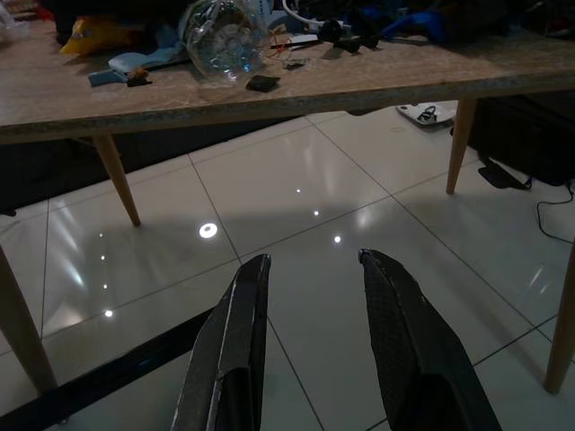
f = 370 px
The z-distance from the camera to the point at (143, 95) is 33.1 cm.
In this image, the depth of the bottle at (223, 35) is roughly 33.3 cm.
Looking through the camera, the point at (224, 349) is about 6.9 cm away.
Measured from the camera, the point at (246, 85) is 32.6 cm away.
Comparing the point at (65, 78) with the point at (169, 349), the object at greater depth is the point at (169, 349).
